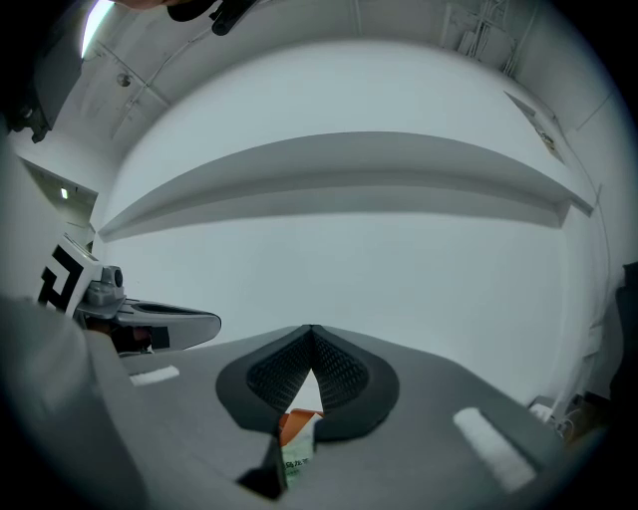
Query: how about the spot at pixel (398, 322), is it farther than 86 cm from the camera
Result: no
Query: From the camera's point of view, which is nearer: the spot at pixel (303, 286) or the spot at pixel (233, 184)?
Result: the spot at pixel (303, 286)
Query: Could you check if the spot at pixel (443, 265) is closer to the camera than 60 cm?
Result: yes
